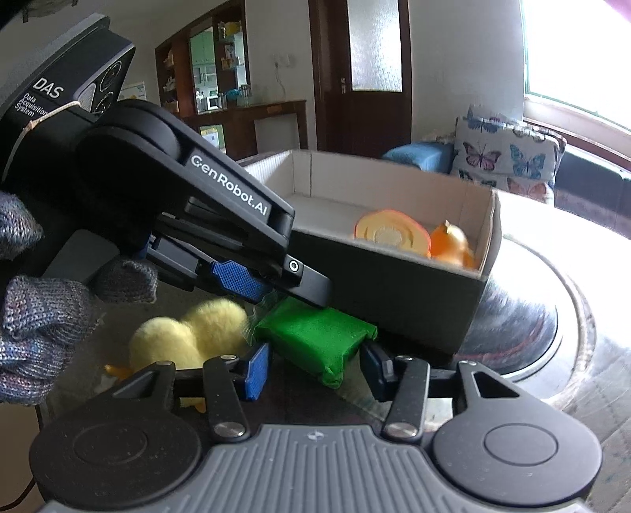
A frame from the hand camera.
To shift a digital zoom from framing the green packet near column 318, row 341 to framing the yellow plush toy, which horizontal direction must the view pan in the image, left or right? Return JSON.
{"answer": "left"}
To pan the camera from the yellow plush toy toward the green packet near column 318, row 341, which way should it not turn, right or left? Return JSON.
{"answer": "left"}
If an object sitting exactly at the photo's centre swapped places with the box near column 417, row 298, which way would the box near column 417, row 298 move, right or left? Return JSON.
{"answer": "left"}
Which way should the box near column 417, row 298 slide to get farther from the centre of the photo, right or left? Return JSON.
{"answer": "right"}
